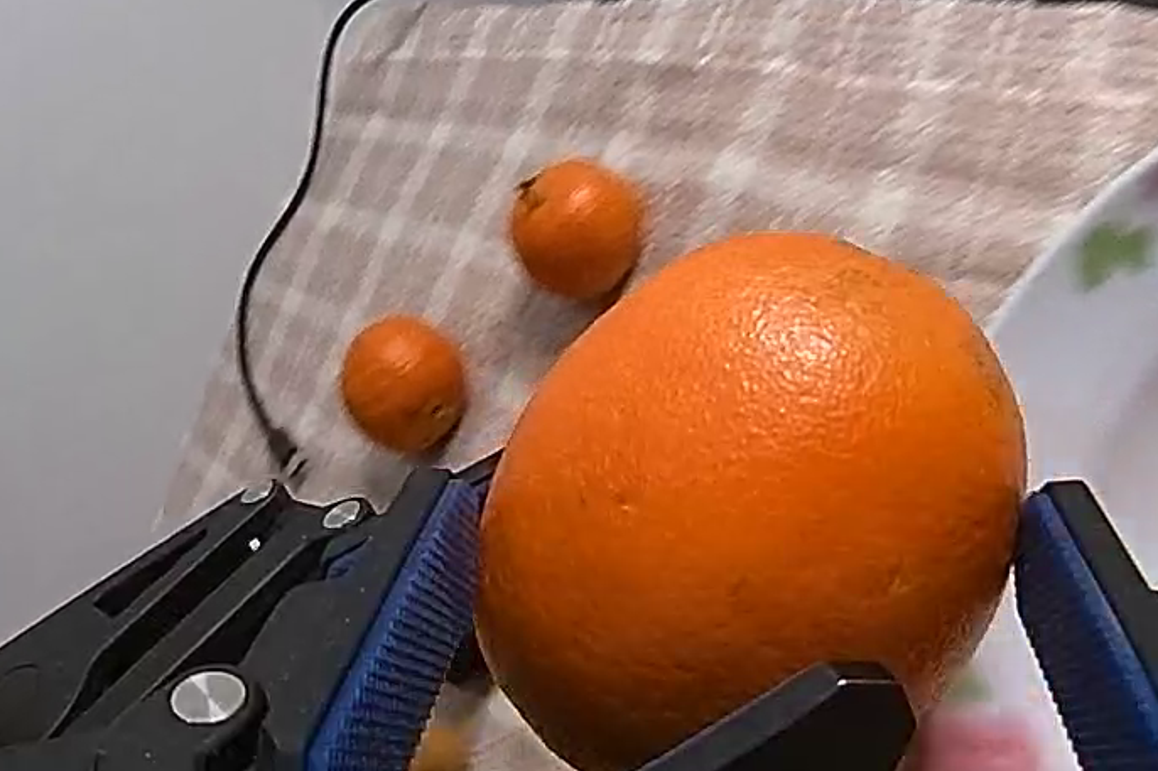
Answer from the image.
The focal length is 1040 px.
- depth relative to the camera, the small orange fruit at (574, 218) vs the large orange at (772, 469): farther or closer?
- farther
- To drag the large orange at (772, 469) across to the small orange fruit at (574, 218), does it go up or down in the image?
- up
- Direction check: does moving the large orange at (772, 469) to the small orange fruit at (574, 218) mean going left or right in the image?
- left
- Considering the gripper fingers open to 21 millimeters, is the small orange fruit at (574, 218) too wide to fit between them?
- yes
